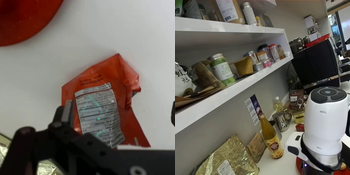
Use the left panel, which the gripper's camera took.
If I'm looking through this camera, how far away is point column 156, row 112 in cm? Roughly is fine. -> approximately 28 centimetres
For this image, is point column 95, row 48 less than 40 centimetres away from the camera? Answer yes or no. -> yes
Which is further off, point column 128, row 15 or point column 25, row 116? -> point column 25, row 116
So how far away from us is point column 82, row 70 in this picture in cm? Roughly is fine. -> approximately 26 centimetres
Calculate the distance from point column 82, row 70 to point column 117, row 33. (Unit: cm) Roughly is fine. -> approximately 7 centimetres
